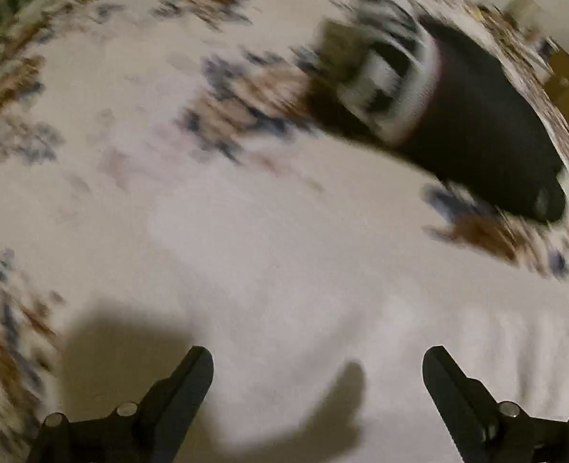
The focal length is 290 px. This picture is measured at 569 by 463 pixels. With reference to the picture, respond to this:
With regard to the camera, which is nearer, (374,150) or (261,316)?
(261,316)

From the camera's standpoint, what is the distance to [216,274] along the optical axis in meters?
0.212

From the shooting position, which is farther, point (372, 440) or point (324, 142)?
point (324, 142)

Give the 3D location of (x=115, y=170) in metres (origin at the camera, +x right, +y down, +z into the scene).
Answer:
(-0.163, -0.062, 0.245)

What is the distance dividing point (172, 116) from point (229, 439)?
29.6cm

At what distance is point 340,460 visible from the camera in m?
0.164

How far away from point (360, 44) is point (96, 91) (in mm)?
312

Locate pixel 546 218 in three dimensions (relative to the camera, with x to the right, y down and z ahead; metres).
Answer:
(0.326, -0.030, 0.261)

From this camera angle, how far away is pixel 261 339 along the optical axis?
19.7 centimetres

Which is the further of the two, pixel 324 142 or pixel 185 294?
pixel 324 142

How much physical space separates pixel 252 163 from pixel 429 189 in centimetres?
17.5

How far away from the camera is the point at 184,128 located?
27.0cm

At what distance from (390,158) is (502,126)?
0.135 metres

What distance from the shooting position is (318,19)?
1.344ft

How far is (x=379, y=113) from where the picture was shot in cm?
24.3

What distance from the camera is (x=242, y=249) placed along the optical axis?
22.3 cm

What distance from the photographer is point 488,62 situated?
0.893ft

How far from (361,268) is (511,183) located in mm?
200

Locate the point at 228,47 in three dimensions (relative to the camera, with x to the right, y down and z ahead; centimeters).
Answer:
(-8.2, -25.2, 33.8)

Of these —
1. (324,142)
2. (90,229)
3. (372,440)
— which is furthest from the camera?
(324,142)

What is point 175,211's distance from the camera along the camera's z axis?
233 millimetres

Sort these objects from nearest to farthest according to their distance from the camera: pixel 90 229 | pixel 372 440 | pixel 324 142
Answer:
1. pixel 372 440
2. pixel 90 229
3. pixel 324 142

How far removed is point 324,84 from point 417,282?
25.1 centimetres
